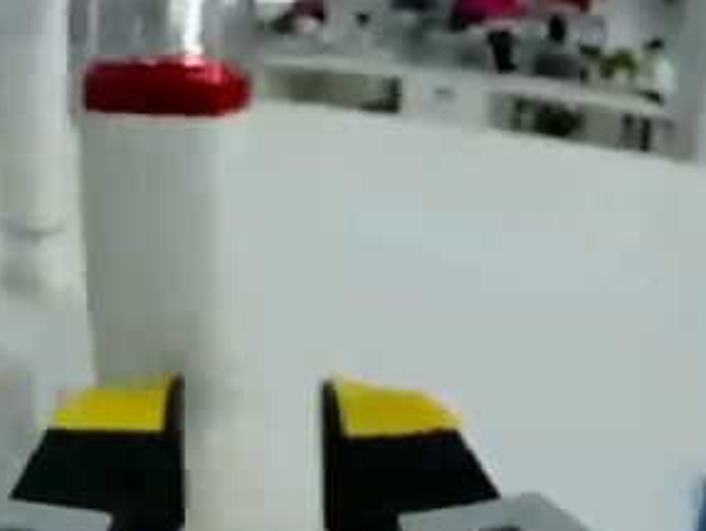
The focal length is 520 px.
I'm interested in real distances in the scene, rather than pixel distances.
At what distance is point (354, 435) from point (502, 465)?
11.7 centimetres

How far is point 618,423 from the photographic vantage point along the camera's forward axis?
0.653ft

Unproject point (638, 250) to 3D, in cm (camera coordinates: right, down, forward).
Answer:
(23.4, 0.0, 38.6)

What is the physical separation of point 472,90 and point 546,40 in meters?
2.151

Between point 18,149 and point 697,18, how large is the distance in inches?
115.48

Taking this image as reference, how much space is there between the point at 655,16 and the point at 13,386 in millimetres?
5231

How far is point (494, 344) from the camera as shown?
25.6 cm

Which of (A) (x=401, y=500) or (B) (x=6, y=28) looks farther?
(B) (x=6, y=28)

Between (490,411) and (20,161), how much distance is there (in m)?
0.249

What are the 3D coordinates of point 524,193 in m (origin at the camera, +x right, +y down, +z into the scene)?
(0.178, -0.066, 0.518)

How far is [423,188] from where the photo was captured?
0.503 m

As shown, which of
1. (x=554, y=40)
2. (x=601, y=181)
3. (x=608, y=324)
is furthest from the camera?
(x=554, y=40)

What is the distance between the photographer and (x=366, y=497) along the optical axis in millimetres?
73

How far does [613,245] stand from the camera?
39.1 centimetres

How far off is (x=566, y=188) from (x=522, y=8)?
4485 mm

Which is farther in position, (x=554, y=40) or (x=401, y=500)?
(x=554, y=40)

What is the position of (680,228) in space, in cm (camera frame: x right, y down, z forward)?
(32.2, -1.7, 44.3)

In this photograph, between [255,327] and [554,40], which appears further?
[554,40]

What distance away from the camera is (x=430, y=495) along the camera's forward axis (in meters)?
0.074

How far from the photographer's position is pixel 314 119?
0.837m

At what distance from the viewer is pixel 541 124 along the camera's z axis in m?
3.922

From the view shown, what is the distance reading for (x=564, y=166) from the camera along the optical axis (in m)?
0.654

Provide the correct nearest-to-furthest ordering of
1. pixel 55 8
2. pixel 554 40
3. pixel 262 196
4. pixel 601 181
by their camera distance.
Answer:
pixel 55 8 → pixel 262 196 → pixel 601 181 → pixel 554 40
